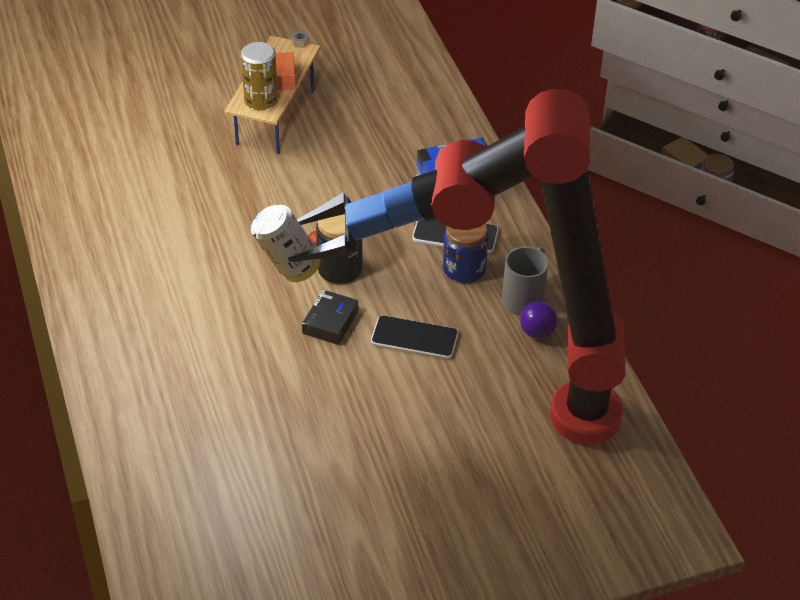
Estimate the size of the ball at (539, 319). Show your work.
Actual size: about 6.5 cm
Opposite edges: (539, 301), (539, 338)
Size in the image = 338 - 301 = 37 px
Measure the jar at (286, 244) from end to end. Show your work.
Actual size: about 12.6 cm
Opposite edges: (262, 210), (309, 276)
Size in the image = sqrt((309 - 262)^2 + (276 - 210)^2) = 81 px
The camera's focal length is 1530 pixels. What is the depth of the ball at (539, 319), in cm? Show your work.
Depth = focal length * actual size / size in the image = 1530 * 6.5 / 37 = 268.8 cm
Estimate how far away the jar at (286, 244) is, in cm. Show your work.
Depth = focal length * actual size / size in the image = 1530 * 12.6 / 81 = 238.0 cm
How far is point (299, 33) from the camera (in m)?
3.124
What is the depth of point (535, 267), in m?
2.757
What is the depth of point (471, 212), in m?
2.243
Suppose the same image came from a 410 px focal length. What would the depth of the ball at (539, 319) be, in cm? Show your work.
Depth = focal length * actual size / size in the image = 410 * 6.5 / 37 = 72.0 cm
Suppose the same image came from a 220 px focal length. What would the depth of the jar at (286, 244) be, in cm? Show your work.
Depth = focal length * actual size / size in the image = 220 * 12.6 / 81 = 34.2 cm
